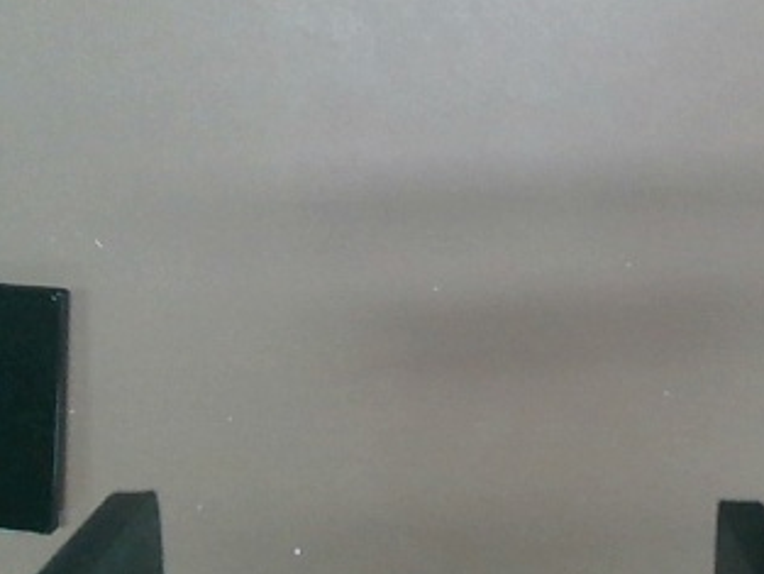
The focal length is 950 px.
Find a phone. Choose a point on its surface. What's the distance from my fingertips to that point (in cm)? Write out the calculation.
Where the fingertips would meet: at (449, 521), depth ~ 16.4 cm
Phone: at (6, 406), depth ~ 58.5 cm
Forward = object depth - fingertip depth = 58.5 - 16.4 = 42.1 cm
Right of the fingertips ~ -30.4 cm
Down from the fingertips ~ 8.3 cm
Total distance = sqrt(forward**2 + right**2 + down**2) = sqrt(42.1**2 + (-30.4)**2 + 8.3**2) = 52.6 cm
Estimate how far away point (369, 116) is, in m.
0.575
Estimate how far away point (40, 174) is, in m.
0.577
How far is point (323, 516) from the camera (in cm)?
60.3
